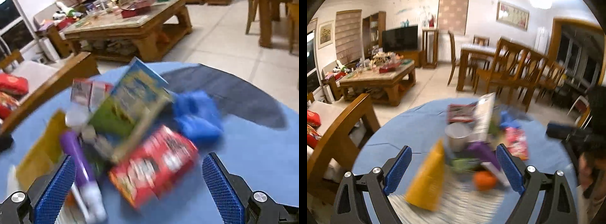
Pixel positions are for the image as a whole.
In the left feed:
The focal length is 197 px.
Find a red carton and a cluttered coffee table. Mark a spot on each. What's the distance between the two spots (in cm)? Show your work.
Red carton: at (155, 175), depth: about 18.9 cm
Cluttered coffee table: at (132, 22), depth: about 152.6 cm
Gap in the image plane: about 78.4 cm
Depth gap = 152.6 - 18.9 = 133.7 cm
Distance = sqrt(gap in the image plane^2 + depth gap^2) = sqrt(78.4^2 + 133.7^2) = 155.0 cm
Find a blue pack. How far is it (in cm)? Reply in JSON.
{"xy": [196, 116], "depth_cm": 24.2}
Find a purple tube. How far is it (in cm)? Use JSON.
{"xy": [80, 166], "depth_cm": 21.8}
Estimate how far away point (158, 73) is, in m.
0.354
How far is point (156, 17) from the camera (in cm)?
158.0
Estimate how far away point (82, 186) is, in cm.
20.9
